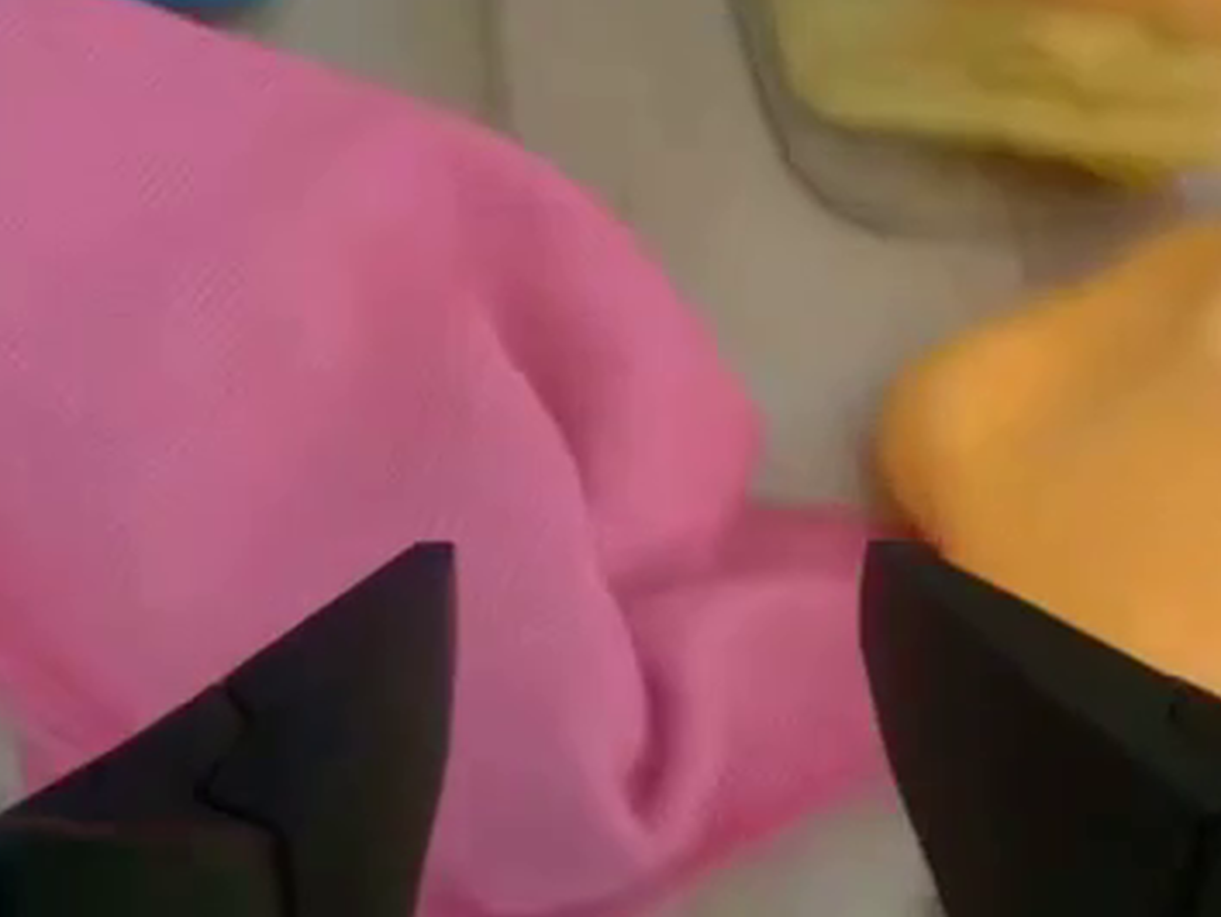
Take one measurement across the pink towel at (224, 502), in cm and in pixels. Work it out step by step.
Physical span ≈ 12.1 cm
Edges: (40, 776), (476, 129)
Apparent span = √((476 − 40)² + (776 − 129)²) = 780 px
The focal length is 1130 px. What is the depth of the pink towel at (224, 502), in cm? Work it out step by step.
Depth = focal length × physical span ÷ apparent span = 1130 × 12.1 ÷ 780 = 17.5 cm
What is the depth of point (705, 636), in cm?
16.4
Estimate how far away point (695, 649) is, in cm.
16.2
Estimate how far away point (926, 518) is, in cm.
19.6
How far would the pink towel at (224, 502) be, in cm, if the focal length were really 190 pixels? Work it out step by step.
Depth = focal length × physical span ÷ apparent span = 190 × 12.1 ÷ 780 = 2.9 cm
